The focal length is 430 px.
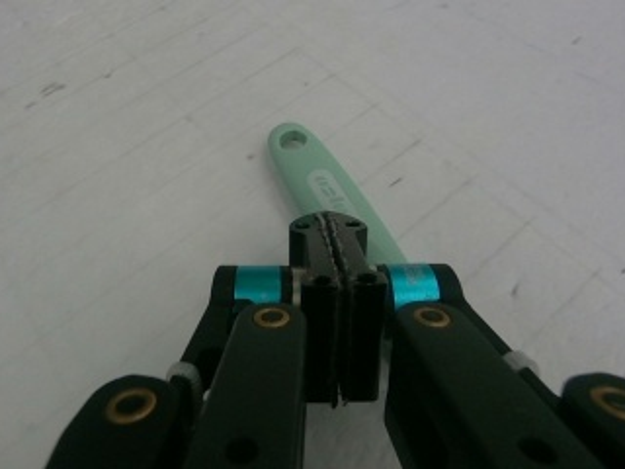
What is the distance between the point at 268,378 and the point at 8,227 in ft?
0.36

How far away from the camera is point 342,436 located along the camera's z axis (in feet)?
0.30

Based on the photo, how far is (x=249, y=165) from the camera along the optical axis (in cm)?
12.8

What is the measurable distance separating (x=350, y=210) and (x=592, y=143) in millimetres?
80

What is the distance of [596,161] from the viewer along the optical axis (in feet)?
0.42

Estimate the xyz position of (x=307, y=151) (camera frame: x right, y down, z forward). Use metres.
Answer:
(-0.002, -0.023, 0.119)

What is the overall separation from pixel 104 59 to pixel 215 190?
78 mm

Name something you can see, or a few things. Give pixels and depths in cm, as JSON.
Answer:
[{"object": "mint-green handle", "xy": [327, 184], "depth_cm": 10.8}]

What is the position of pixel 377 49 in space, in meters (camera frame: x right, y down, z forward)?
(0.023, -0.065, 0.152)

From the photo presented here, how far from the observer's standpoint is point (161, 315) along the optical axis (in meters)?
0.10

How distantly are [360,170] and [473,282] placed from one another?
44 millimetres

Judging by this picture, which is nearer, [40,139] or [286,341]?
[286,341]

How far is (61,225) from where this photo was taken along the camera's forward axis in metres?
0.12

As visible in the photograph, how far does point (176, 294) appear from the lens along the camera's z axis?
0.11 meters

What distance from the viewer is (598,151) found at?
12.8cm

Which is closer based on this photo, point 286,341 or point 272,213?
point 286,341

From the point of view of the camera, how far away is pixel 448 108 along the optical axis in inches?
5.41

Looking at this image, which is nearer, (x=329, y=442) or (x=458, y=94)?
(x=329, y=442)
